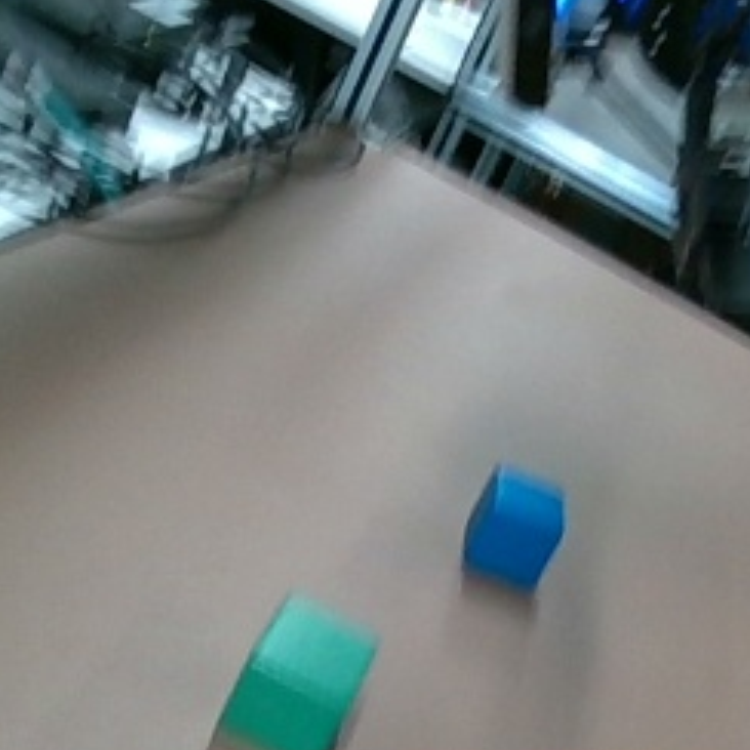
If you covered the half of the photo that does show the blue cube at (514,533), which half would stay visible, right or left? Left.
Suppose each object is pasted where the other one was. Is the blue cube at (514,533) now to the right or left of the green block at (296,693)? Left.
